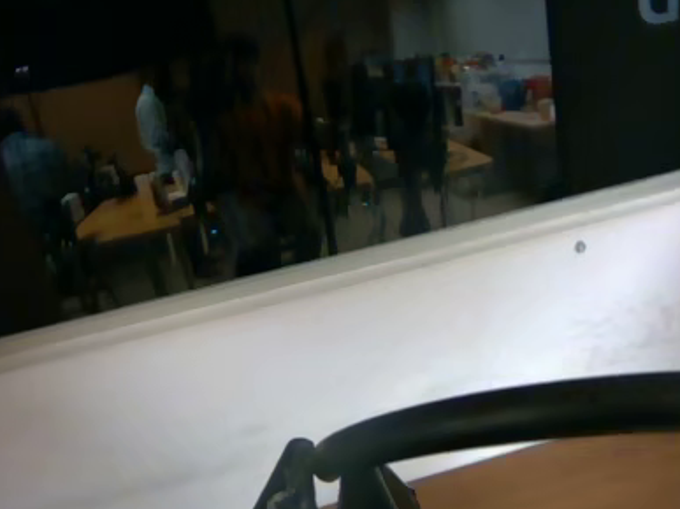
At what distance from the camera does the surface at 208,262 appear in millimeters? -> 801mm
Work out how far the surface at 164,309 is from the camera's viewpoint. I need it in millimeters. -> 774mm
Distance between the surface at 436,141 and the surface at 412,299 please
I need it in millimeters. -> 226mm
Camera distance of the surface at 575,206 in millimeters? -> 860mm
The surface at 30,88 and the surface at 412,299: which is further from the camera? -> the surface at 412,299
Find the real distance, not the image one, between the surface at 164,309 and the surface at 217,230. I need it in millimeters. -> 129mm
What is the distance between the camera and the surface at 217,230 in millimeters? -> 790mm
Say how far the surface at 208,262 is from the surface at 30,88. I need it in millimeters. -> 306mm
